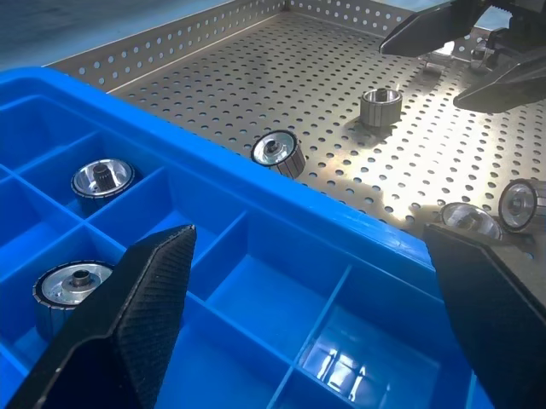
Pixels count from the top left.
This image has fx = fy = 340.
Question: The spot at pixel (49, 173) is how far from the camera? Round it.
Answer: Around 18cm

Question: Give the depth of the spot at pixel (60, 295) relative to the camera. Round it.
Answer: Around 14cm

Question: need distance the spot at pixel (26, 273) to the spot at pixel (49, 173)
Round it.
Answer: Around 7cm

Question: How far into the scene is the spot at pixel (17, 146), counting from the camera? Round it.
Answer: Around 20cm

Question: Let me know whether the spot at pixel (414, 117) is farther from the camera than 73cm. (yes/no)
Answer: No

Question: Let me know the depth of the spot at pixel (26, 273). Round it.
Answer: Around 14cm

